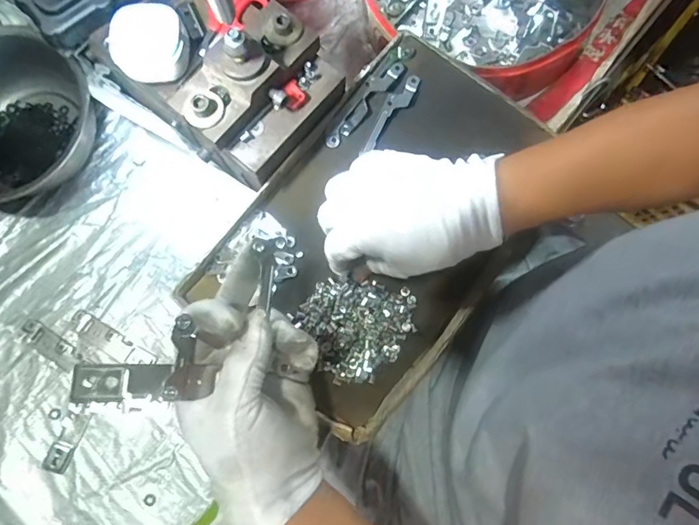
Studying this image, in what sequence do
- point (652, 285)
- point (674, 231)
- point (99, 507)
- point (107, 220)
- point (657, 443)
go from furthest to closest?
1. point (107, 220)
2. point (99, 507)
3. point (674, 231)
4. point (652, 285)
5. point (657, 443)

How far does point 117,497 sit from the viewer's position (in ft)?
1.333

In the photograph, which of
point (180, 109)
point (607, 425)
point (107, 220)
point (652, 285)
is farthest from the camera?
point (107, 220)

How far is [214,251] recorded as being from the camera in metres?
0.376

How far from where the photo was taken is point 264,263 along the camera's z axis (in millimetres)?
285

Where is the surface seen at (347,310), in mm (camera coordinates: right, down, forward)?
(-1, 39, 366)

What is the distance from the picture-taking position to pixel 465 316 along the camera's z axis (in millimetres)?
362

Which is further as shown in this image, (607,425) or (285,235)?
(285,235)

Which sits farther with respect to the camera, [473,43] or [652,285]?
[473,43]

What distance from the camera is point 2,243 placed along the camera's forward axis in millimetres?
448

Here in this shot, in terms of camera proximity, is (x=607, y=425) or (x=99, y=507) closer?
(x=607, y=425)

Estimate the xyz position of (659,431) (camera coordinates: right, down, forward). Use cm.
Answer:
(13.9, 7.6, 20.1)

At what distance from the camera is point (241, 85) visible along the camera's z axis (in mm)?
341

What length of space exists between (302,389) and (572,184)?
226 mm

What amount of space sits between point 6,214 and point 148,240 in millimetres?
142

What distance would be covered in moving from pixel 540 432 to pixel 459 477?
5.23 inches

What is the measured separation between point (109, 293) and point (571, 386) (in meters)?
0.405

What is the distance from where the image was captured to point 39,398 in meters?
0.424

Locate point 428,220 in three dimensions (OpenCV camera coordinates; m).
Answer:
(0.051, -0.027, 0.296)

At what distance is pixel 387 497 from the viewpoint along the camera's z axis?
47.1 cm

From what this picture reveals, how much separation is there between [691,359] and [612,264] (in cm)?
9.3

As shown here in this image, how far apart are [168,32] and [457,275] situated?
0.944 feet

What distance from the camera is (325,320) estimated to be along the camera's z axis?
36.4 cm
